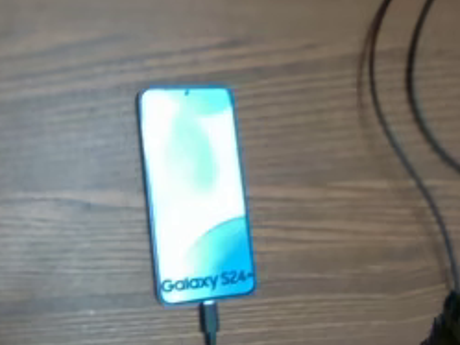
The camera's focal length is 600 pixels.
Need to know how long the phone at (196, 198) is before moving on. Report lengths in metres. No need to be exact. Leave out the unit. 0.16
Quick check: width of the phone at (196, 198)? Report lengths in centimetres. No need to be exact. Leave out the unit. 8
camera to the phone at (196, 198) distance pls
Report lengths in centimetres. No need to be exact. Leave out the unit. 44
